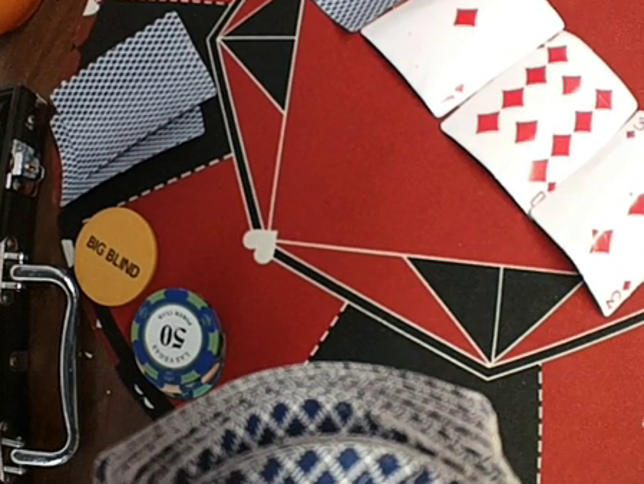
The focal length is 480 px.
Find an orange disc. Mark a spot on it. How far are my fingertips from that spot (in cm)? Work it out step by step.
Where the fingertips would meet: at (312, 480), depth ≈ 9.3 cm
Orange disc: at (116, 244), depth ≈ 22.2 cm
Ahead = object depth - fingertip depth = 22.2 - 9.3 = 12.9 cm
Right of the fingertips ≈ -9.4 cm
Down from the fingertips ≈ -4.7 cm
Distance = √(ahead² + right² + down²) = √(12.9² + (-9.4)² + (-4.7)²) = 16.6 cm
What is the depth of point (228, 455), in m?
0.05
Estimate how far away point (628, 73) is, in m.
0.19
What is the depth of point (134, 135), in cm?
22.5
